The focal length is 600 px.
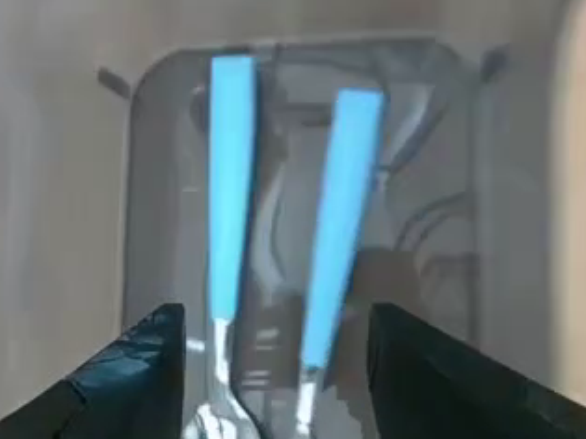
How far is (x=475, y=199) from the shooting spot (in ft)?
0.639

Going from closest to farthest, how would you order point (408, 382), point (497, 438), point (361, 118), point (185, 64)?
point (497, 438), point (408, 382), point (361, 118), point (185, 64)

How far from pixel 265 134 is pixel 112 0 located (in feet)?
0.255

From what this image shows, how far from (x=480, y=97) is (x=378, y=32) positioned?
1.53 inches

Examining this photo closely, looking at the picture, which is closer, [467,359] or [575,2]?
[467,359]

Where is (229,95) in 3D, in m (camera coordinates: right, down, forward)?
(-0.021, -0.040, 0.198)

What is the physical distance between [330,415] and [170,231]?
0.080 meters

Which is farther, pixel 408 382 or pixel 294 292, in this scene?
pixel 294 292

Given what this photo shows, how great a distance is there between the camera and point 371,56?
0.668 feet

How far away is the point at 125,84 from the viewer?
0.213 m

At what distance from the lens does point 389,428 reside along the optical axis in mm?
97

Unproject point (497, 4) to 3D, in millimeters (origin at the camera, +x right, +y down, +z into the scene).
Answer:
(63, -68, 201)

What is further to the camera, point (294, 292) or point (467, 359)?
point (294, 292)

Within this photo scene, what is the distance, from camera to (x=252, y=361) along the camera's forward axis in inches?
7.67

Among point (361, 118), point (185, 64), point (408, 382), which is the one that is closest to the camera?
point (408, 382)

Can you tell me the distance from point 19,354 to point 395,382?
0.528 feet

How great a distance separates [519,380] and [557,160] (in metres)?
0.132

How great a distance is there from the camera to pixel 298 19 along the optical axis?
8.14 inches

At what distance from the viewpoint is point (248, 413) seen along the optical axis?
19.2cm

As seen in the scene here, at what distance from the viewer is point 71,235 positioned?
0.208 m

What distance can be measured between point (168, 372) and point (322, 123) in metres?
0.135

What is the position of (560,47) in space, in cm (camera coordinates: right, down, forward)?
(8.1, -5.3, 19.7)

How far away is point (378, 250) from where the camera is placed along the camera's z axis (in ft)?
0.645
